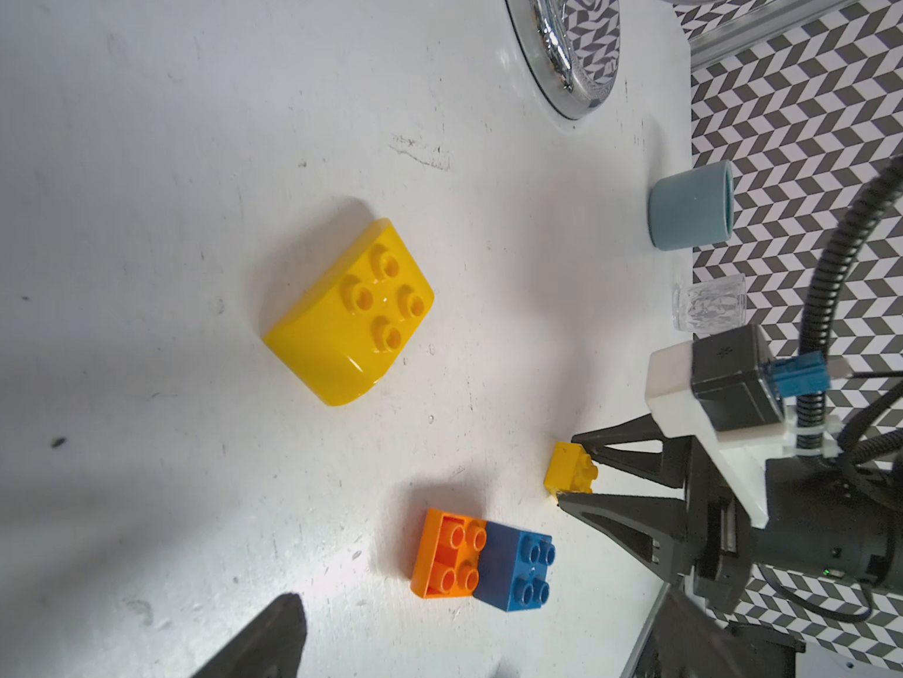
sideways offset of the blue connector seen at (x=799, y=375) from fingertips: 13.4 cm right
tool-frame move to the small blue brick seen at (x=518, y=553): 2.8 cm right, 5.8 cm down, 6.1 cm forward
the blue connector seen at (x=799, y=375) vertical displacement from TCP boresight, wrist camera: 1.8 cm up
